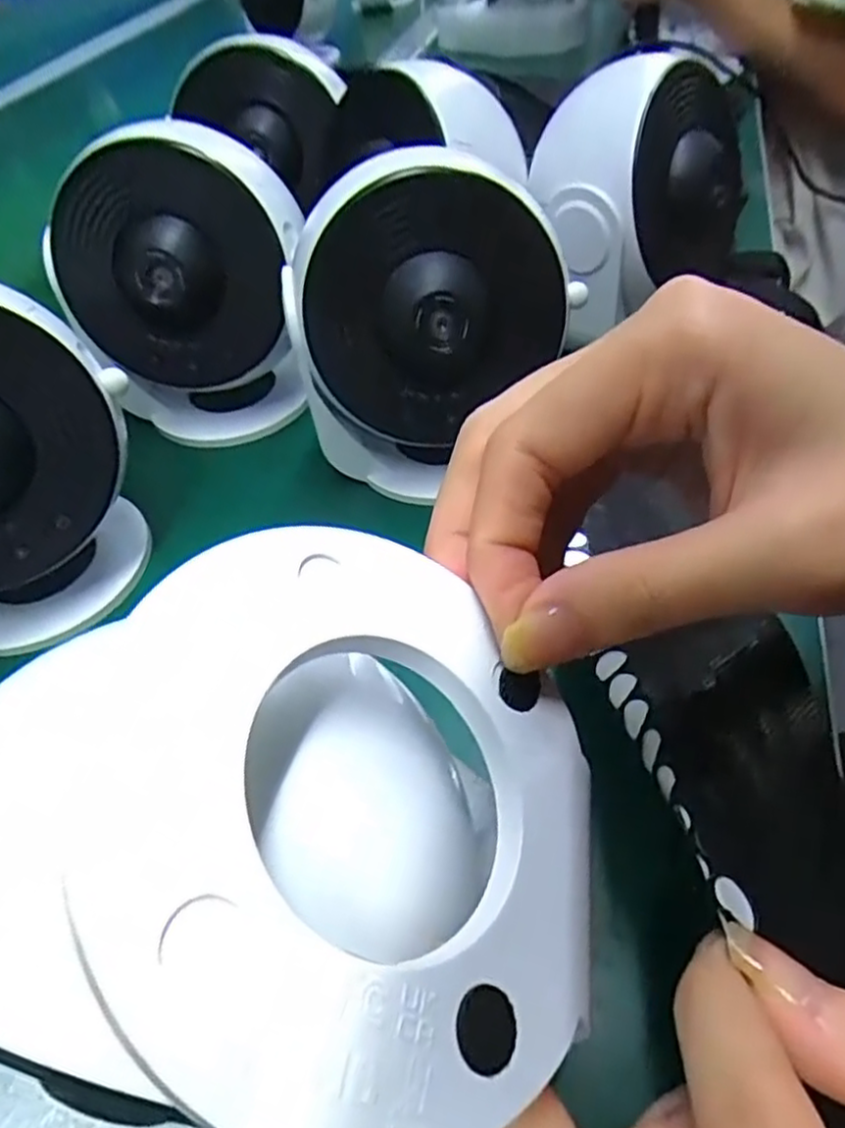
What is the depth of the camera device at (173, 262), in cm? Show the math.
Endpoints: (173, 118), (173, 441)
True span ≈ 14.5 cm
Span in pixels = 441 - 118 = 323 px
Focal length ≈ 710 px
Distance from the camera = focal length * true span / span in pixels = 710 * 14.5 / 323 = 31.9 cm
